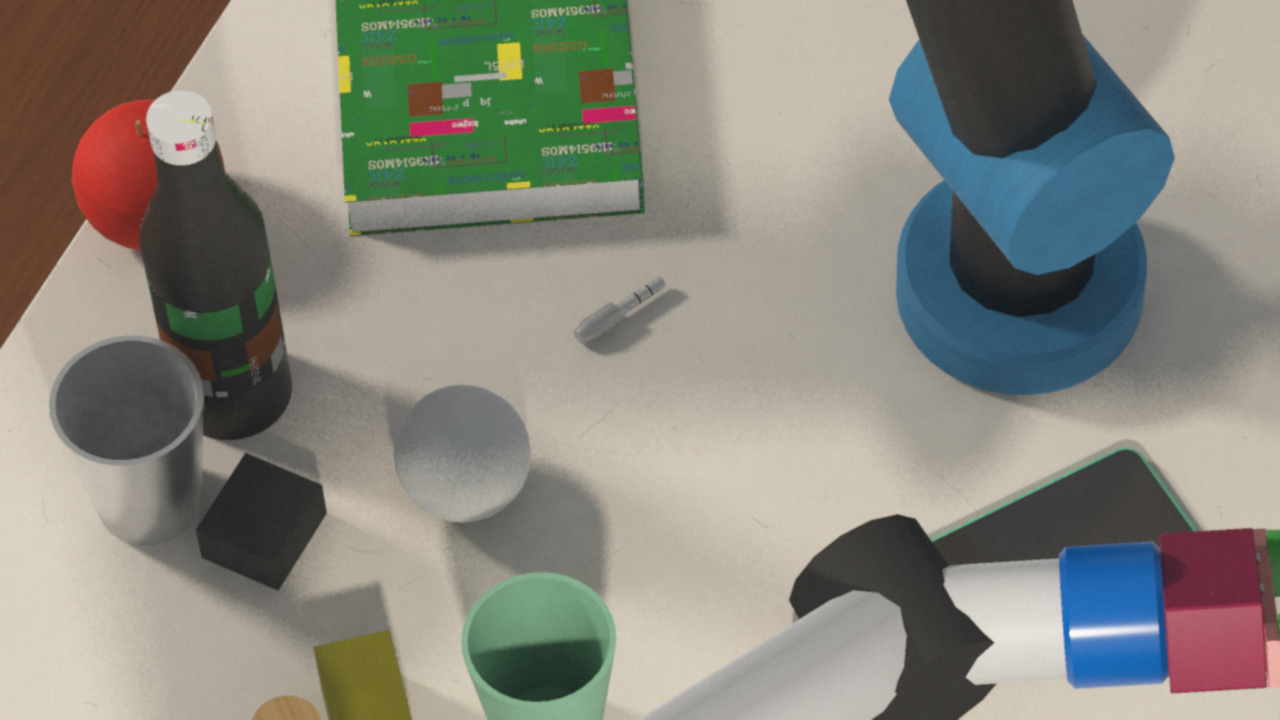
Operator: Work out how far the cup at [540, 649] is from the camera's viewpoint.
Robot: 2.17 meters
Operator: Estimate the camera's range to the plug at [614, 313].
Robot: 2.30 meters
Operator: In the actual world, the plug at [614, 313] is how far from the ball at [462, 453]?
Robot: 0.14 meters
